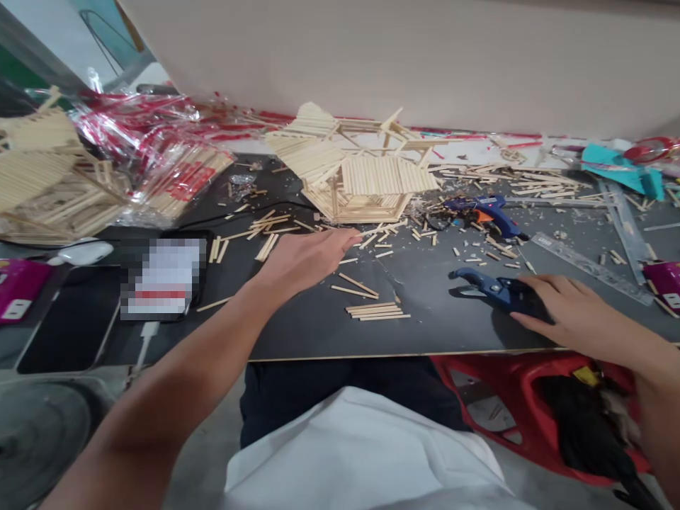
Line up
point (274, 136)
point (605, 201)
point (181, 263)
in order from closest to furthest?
1. point (274, 136)
2. point (181, 263)
3. point (605, 201)

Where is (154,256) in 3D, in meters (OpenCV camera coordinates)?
(-0.236, 0.003, 0.309)

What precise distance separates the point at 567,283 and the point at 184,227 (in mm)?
539

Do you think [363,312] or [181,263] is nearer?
[363,312]

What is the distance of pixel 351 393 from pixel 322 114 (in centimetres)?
51.9

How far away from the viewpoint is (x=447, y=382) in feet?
2.409

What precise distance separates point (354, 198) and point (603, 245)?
0.455m

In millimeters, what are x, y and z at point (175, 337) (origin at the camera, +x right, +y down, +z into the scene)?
(-206, 137, 299)

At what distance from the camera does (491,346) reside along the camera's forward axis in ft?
0.933

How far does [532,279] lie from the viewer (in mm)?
286

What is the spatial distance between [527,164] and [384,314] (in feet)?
1.698

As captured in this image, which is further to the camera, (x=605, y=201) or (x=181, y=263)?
(x=605, y=201)

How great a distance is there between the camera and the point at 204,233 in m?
0.360

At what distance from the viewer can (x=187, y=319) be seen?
299 mm

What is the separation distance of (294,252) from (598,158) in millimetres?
695

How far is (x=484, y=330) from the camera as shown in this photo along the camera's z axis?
29.2cm

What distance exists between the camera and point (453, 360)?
678 mm

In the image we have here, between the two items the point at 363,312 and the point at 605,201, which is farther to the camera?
the point at 605,201

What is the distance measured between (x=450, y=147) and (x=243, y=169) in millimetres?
429

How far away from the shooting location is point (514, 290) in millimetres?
309

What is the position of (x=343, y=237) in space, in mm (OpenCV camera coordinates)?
(5, -26, 252)

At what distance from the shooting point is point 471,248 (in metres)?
0.355

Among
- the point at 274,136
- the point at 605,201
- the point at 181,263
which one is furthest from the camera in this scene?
the point at 605,201
